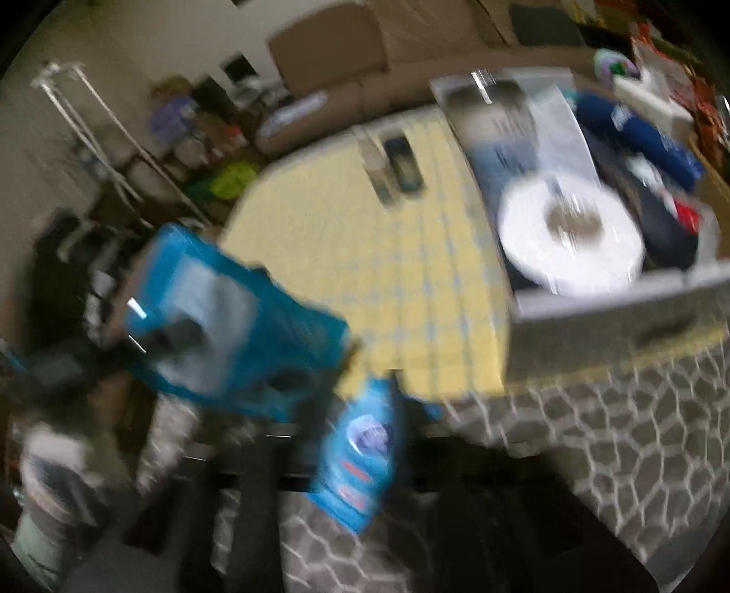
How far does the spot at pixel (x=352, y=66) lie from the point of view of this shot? Somewhere near 1.110 m.
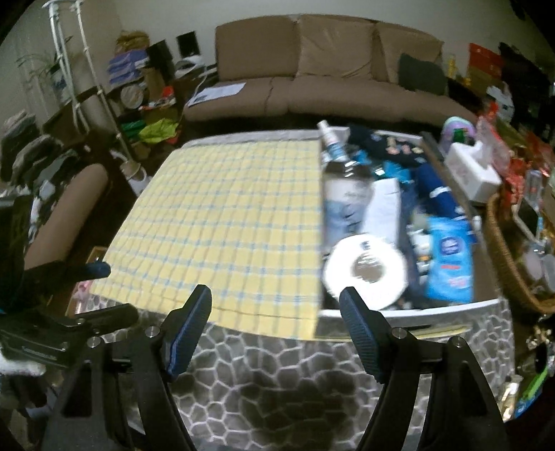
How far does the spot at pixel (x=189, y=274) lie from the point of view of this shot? Somewhere near 0.362 m.
